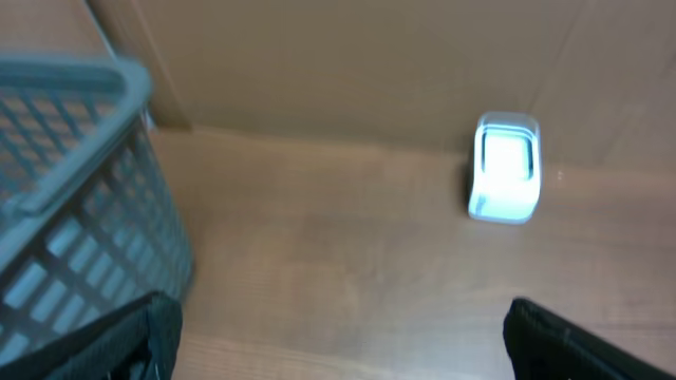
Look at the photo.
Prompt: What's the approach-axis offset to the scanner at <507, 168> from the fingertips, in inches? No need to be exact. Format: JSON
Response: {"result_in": 14}

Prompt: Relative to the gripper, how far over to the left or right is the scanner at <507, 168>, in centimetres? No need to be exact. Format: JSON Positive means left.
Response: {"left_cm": -23}

